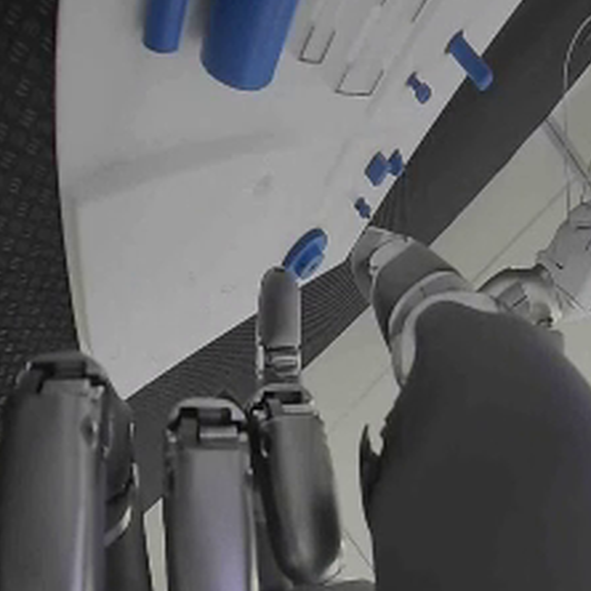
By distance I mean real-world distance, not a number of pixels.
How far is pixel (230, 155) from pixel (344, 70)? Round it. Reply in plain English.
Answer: A string stretched from pixel (230, 155) to pixel (344, 70) would measure 8cm.
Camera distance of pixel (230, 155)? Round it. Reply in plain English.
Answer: The estimated depth of pixel (230, 155) from the camera is 22cm.
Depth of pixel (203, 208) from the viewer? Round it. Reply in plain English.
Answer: Pixel (203, 208) sits 23cm from the camera.
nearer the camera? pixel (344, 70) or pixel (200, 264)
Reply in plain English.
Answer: The nearer to the camera, of pixel (344, 70) and pixel (200, 264), is pixel (344, 70).
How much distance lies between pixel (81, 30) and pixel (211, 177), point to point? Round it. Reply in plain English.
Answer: From pixel (81, 30) to pixel (211, 177) it is 12cm.
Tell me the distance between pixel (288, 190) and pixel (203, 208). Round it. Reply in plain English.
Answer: The segment joining pixel (288, 190) and pixel (203, 208) has a length of 9cm.
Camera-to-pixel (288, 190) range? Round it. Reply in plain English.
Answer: The distance between the lens and pixel (288, 190) is 30cm.
